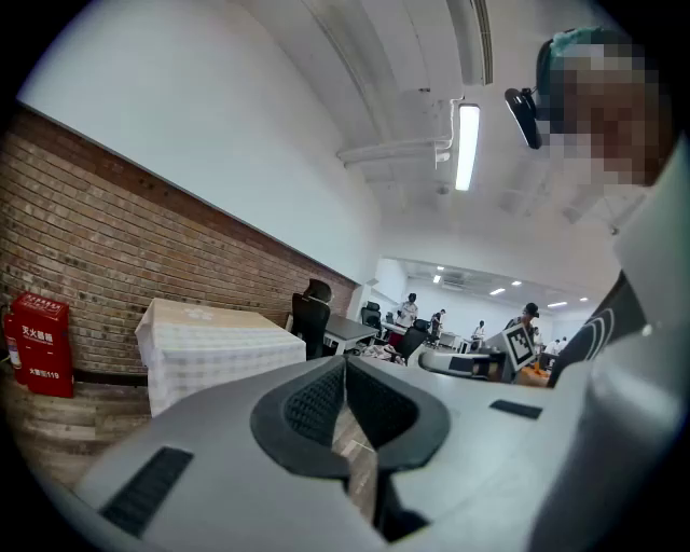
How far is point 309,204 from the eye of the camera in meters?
1.630

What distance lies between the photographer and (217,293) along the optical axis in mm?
1120

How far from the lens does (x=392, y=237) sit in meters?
3.235

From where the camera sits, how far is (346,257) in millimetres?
2496

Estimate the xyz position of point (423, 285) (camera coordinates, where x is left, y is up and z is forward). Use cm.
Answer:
(-282.1, -30.7, 541.3)

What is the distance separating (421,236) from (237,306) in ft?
10.387

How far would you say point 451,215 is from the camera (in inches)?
108.52

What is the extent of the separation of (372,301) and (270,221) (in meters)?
3.304

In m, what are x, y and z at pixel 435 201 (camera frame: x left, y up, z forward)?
(-1.756, 1.453, 2.717)

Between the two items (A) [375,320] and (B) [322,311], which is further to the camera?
(A) [375,320]

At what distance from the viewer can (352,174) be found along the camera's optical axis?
7.098ft

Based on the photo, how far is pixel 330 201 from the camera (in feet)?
6.215

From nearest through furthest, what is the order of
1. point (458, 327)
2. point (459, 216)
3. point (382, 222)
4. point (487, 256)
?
1. point (487, 256)
2. point (459, 216)
3. point (382, 222)
4. point (458, 327)

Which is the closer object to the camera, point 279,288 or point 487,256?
point 279,288

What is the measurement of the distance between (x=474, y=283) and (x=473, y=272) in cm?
278.1

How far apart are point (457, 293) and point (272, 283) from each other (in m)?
5.618

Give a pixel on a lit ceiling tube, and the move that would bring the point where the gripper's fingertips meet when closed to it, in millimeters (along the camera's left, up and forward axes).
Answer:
(468, 146), offset (-1237, 1358, 1005)

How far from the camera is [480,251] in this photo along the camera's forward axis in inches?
94.80
